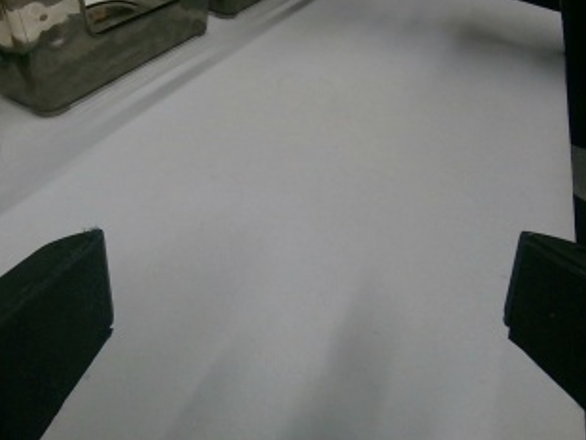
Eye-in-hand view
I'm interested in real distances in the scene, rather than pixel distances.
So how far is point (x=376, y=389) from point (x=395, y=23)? 34.2 centimeters.
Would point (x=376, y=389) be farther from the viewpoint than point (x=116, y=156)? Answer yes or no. No.
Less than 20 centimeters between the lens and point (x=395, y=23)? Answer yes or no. No.
